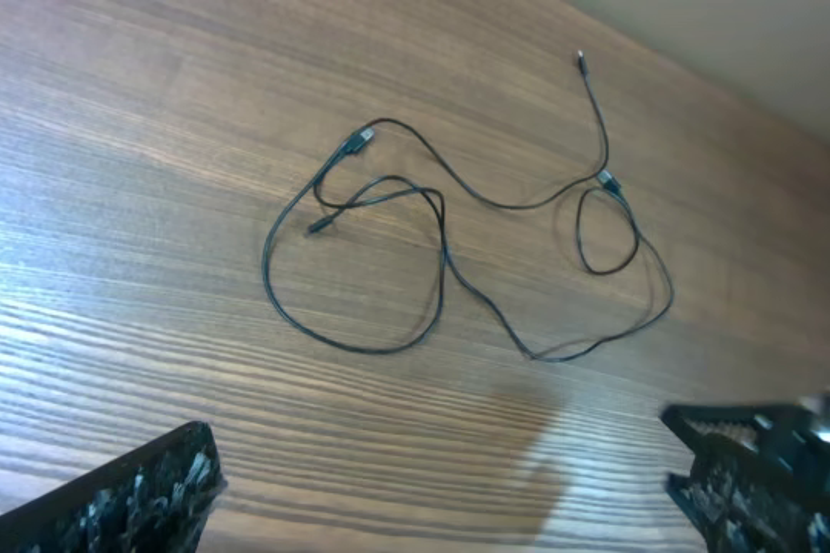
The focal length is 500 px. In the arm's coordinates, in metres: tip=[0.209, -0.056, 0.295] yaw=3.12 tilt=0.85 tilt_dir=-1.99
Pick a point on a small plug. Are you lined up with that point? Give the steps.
Small plug: pixel (360, 139)
Going straight down, the gripper lands at: (286, 439)
Gap right in the image: about 0.033 m
Gap up in the image: about 0.262 m
Image right, in the arm's axes = (cos(yaw), sin(yaw)) = (cos(3.12), sin(3.12)) = (-1.000, 0.022)
Image up, in the arm's axes = (-sin(yaw), cos(yaw)) = (-0.022, -1.000)
Move = gap right * image right + gap up * image up = 0.033 * (-1.000, 0.022) + 0.262 * (-0.022, -1.000) = (-0.039, -0.261) m
New position = tip + move = (0.209, -0.056) + (-0.039, -0.261) = (0.170, -0.317) m
Length of the move = sqrt((-0.039)^2 + (-0.261)^2) = 0.264 m
Lined up (within 0.02 m)? 0.264 >= 0.02, so no
